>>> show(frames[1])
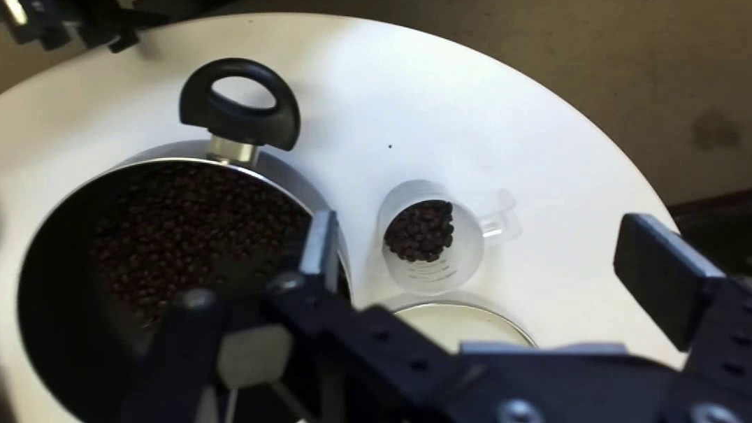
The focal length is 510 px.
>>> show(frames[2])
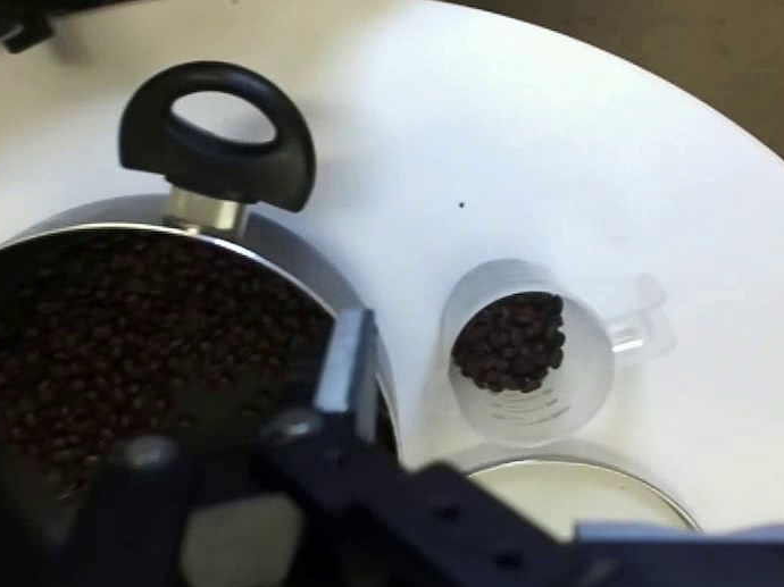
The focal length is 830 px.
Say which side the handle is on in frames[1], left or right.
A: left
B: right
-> A
